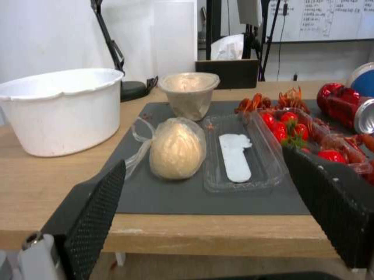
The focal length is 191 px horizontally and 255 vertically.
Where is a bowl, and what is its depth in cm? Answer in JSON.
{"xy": [189, 94], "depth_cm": 38.2}
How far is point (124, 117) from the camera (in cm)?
50.7
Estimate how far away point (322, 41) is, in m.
2.332
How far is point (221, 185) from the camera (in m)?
0.251
